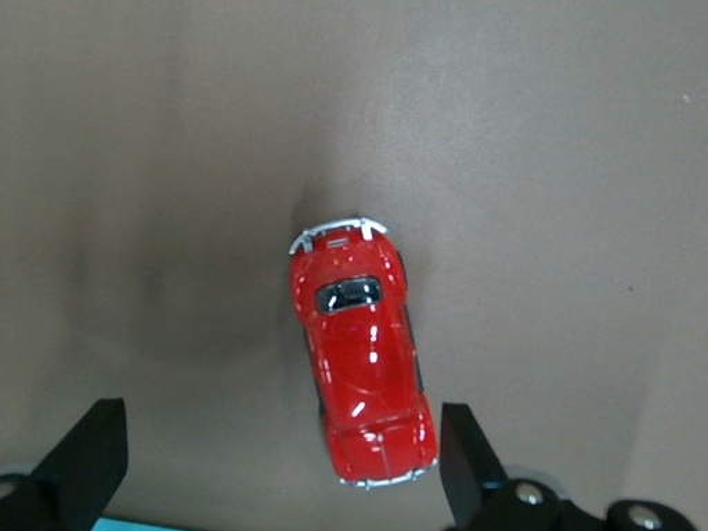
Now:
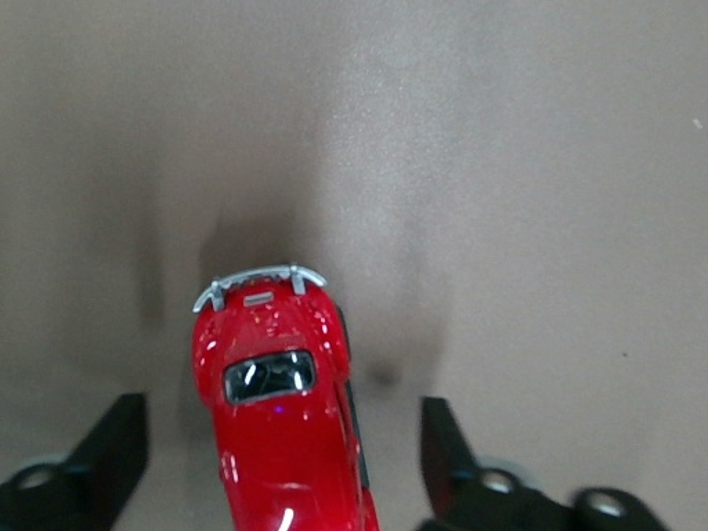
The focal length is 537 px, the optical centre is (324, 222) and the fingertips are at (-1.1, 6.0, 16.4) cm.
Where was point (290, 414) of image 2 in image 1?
[363, 323]
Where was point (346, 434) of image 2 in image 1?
[405, 341]
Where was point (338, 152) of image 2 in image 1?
[393, 133]
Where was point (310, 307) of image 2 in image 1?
[376, 249]
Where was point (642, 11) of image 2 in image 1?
[635, 10]
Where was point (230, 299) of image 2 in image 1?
[316, 243]
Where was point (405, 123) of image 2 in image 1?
[445, 109]
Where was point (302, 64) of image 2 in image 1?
[364, 67]
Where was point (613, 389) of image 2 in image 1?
[621, 317]
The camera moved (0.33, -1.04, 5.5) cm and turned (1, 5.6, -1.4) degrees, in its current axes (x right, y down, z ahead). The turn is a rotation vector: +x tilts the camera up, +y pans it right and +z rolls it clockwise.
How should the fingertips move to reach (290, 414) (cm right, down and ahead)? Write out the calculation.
In image 1: (363, 323)
Lens distortion: small
With the camera's turn undone = (363, 323) rotated by (-1, -5.6, 1.4) degrees = (308, 333)
Parallax in y = 333 − 414 = -81 px
Pixels from centre = 333 − 222 = 111 px
Depth = (focal length × move down − pixels from centre × move ahead) / parallax = (537 × (-1.04) − 111 × 5.5) / (-81) = (-558.48 − 610.5) / (-81) = -1168.98 / (-81) = 14.4 cm
Right of the camera = (x − centre x) × depth / focal length = (290 − 324) × 14.4 / 537 = -0.9 cm
Down from the camera = (y − centre y) × depth / focal length = (414 − 222) × 14.4 / 537 = 5.1 cm
From the fingertips = (right, down, depth) − fingertips = (-0.9, 5.1, 14.4) − (-1.1, 6.0, 16.4) = (0.2, -0.9, -2.0) cm
Would closing now pinch that exact spot? yes
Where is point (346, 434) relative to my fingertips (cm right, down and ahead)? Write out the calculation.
In image 1: (405, 341)
Lens distortion: small
With the camera's turn undone = (405, 341) rotated by (-1, -5.6, 1.4) degrees = (349, 351)
Parallax in y = 351 − 434 = -83 px
Pixels from centre = 351 − 222 = 129 px
Depth = (focal length × move down − pixels from centre × move ahead) / parallax = (537 × (-1.04) − 129 × 5.5) / (-83) = (-558.48 − 709.5) / (-83) = -1267.98 / (-83) = 15.3 cm
Right of the camera = (x − centre x) × depth / focal length = (346 − 324) × 15.3 / 537 = 0.6 cm
Down from the camera = (y − centre y) × depth / focal length = (434 − 222) × 15.3 / 537 = 6.0 cm
From the fingertips = (right, down, depth) − fingertips = (0.6, 6.0, 15.3) − (-1.1, 6.0, 16.4) = (1.7, 0.0, -1.1) cm
Would closing now pinch that exact spot? yes
